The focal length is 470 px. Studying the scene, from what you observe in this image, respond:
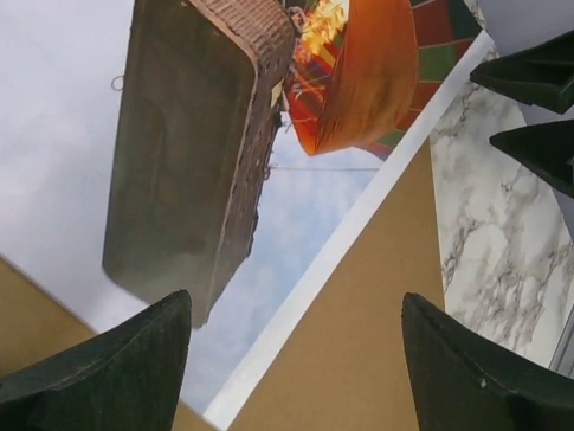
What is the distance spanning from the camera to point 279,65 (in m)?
0.288

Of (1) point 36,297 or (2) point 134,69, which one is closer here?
(1) point 36,297

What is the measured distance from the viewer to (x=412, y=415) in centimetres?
33.0

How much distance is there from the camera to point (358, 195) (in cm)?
31.8

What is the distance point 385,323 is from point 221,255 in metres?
0.137

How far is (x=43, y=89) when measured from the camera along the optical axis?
21.0 centimetres

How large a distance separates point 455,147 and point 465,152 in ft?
0.056

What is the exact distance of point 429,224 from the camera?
0.362 metres

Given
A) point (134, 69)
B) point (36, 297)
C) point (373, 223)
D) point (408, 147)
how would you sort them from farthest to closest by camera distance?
point (408, 147) > point (373, 223) > point (134, 69) > point (36, 297)

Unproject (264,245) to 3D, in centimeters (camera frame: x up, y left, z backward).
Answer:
(-1.8, 1.3, -26.9)

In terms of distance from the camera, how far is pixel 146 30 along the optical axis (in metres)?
0.239

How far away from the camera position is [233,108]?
0.872 ft

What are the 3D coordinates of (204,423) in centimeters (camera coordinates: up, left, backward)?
(-10.8, 4.3, -23.6)

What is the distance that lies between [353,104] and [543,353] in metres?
0.350

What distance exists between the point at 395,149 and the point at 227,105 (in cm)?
14.2

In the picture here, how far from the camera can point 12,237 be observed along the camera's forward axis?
0.647 ft

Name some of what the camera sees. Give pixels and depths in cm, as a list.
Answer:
- backing board (336, 370): 29.2 cm

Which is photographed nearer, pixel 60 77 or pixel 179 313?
pixel 179 313
